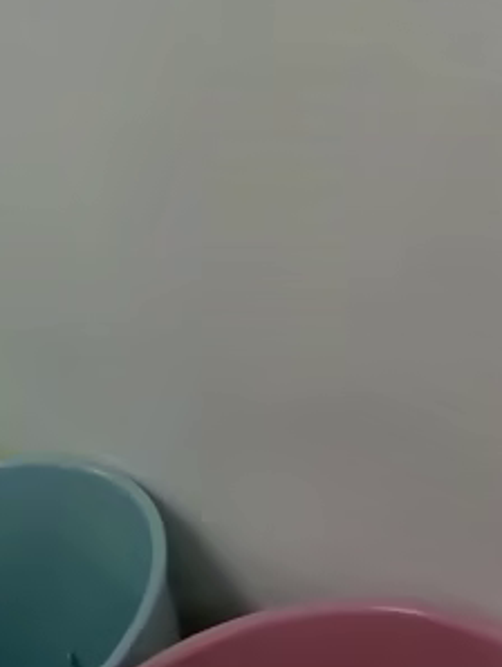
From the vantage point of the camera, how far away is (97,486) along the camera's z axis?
1.157 feet

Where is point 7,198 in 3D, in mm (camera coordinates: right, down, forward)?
(-89, -50, 325)

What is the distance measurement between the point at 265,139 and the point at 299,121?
0.013m

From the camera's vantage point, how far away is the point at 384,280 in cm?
23.0

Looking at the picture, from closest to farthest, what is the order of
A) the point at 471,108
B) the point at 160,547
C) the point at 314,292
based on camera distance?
the point at 471,108
the point at 314,292
the point at 160,547

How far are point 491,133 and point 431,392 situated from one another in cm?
7.5

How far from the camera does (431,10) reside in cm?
18.8

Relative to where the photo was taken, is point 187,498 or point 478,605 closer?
point 478,605

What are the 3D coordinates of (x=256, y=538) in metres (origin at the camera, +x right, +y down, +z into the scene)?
(0.002, 0.070, 0.315)

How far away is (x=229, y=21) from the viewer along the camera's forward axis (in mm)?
225

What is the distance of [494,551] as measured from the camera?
24.5cm

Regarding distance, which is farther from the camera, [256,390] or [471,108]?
[256,390]

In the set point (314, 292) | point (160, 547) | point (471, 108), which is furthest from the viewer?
point (160, 547)

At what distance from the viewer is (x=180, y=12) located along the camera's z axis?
0.771 ft

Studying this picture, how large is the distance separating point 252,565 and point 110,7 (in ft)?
0.643

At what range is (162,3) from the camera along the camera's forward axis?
23.8 centimetres

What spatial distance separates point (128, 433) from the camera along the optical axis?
13.35 inches

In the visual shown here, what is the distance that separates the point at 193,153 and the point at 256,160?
0.078ft

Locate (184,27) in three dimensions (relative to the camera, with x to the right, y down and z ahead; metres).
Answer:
(-0.018, -0.084, 0.236)

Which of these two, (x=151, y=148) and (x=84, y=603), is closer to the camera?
(x=151, y=148)

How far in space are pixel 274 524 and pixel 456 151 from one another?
0.154 metres

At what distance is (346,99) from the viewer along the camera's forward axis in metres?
0.213

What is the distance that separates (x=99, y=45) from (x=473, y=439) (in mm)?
157
